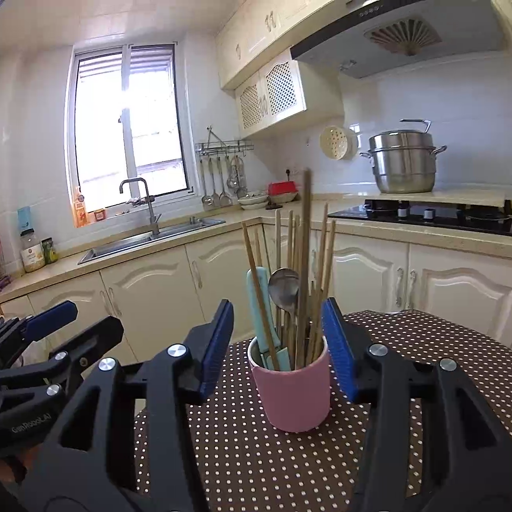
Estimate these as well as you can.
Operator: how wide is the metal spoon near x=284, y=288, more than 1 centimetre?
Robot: Yes.
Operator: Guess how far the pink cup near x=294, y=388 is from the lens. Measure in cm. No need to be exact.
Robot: The camera is 19 centimetres from the pink cup near x=294, y=388.
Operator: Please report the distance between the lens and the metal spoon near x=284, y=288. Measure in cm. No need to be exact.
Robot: Approximately 26 centimetres.
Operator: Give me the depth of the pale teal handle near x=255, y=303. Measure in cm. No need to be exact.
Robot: Somewhere near 25 centimetres.
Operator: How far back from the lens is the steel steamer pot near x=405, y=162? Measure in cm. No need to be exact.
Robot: The depth is 79 centimetres.
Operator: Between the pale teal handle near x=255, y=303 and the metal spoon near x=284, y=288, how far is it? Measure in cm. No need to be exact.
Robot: About 4 centimetres, straight-line.
